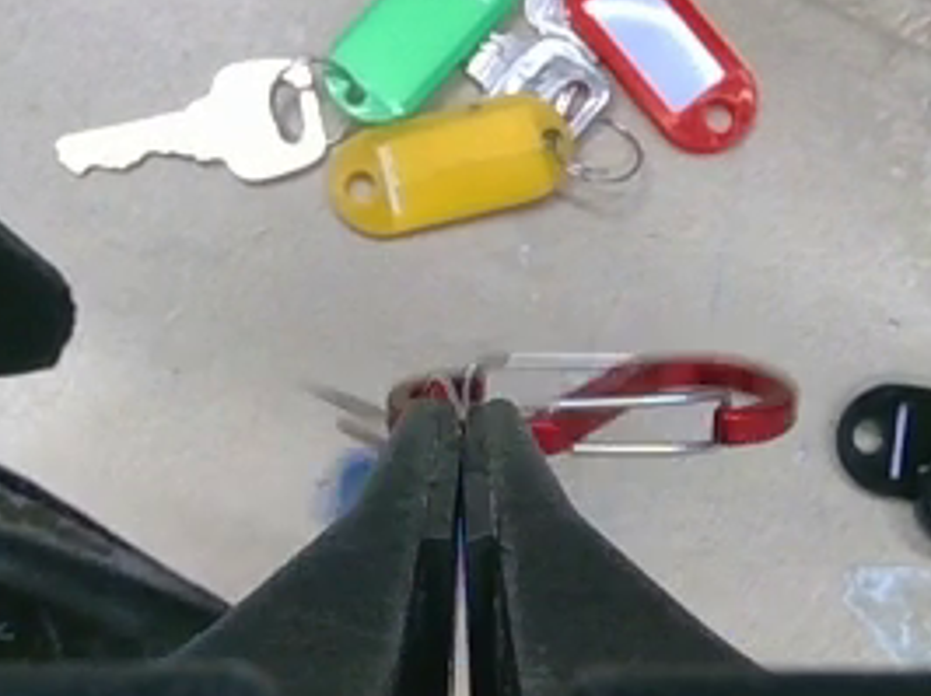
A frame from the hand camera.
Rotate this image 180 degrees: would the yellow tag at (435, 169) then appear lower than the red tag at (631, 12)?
No.
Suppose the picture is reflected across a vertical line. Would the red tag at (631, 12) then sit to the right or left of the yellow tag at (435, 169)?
Left.
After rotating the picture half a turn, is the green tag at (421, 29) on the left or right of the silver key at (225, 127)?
Left.
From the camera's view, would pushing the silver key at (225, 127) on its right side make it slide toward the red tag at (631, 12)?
No.
